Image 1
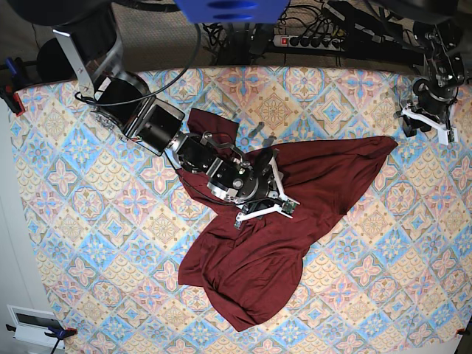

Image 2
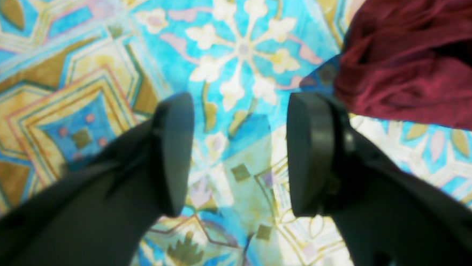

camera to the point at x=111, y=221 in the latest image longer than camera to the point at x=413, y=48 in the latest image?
Nope.
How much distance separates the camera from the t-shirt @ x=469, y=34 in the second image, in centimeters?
Around 14.8 centimetres.
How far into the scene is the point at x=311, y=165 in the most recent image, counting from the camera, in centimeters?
Around 8.4 centimetres.
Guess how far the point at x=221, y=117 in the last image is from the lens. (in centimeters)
Around 14.9 centimetres.
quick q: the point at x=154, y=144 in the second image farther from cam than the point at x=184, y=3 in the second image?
Nope.
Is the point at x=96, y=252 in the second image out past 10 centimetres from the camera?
Nope.
